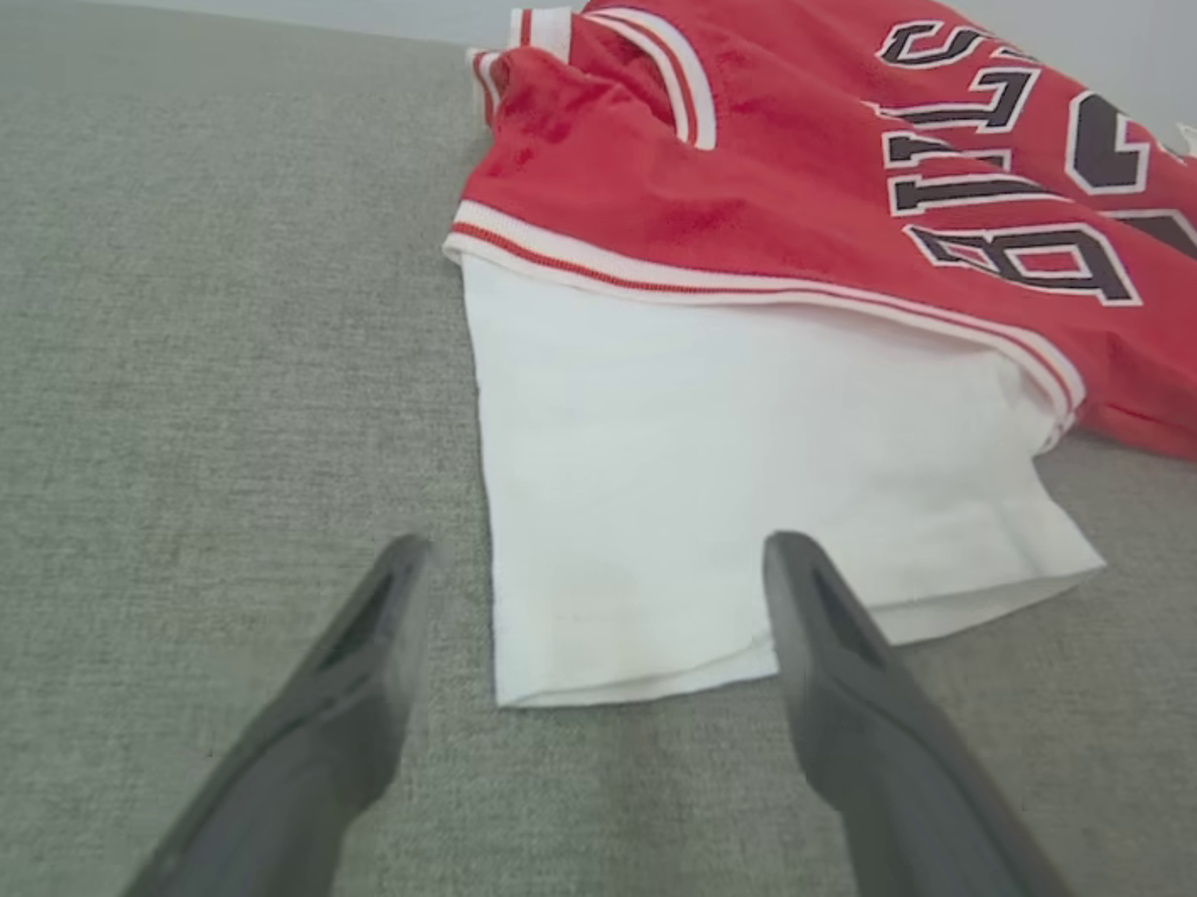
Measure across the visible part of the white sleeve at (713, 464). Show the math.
Real size ≈ 13.2 cm
Endpoints: (483, 483), (1060, 437)
Apparent size = √((1060 - 483)² + (483 - 437)²) = 579 px
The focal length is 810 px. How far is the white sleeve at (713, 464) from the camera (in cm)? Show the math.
Depth = focal length · real size / apparent size = 810 · 13.2 / 579 = 18.5 cm
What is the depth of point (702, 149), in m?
0.262
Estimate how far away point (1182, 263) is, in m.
0.244
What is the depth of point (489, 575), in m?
0.158
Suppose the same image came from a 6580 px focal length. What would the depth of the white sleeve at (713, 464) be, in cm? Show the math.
Depth = focal length · real size / apparent size = 6580 · 13.2 / 579 = 150.0 cm
